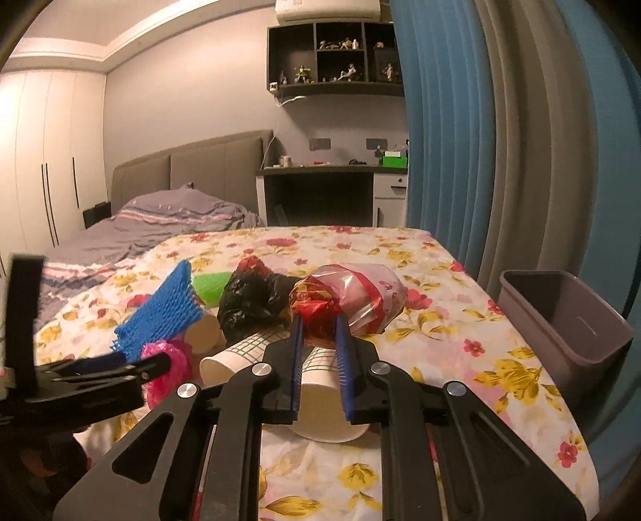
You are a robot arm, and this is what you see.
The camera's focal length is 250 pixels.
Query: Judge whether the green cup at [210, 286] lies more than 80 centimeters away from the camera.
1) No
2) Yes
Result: 1)
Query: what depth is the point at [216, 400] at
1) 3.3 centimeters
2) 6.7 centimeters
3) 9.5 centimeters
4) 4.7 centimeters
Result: 2)
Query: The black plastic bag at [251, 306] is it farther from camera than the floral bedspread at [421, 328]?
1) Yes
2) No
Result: 2)
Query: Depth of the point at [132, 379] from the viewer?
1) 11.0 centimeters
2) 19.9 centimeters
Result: 1)
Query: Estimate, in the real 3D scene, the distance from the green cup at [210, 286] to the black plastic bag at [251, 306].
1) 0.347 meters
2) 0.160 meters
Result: 2)
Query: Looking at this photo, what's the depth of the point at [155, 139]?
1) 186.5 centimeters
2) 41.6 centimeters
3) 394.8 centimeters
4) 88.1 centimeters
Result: 1)
